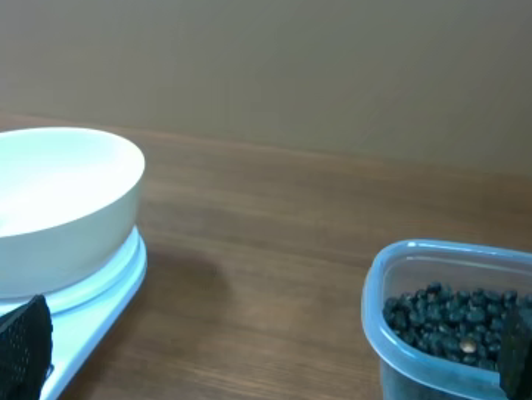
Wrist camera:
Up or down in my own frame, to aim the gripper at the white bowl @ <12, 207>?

down

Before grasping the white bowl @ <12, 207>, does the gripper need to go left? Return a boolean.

true

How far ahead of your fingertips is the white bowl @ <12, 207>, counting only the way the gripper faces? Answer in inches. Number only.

10.5

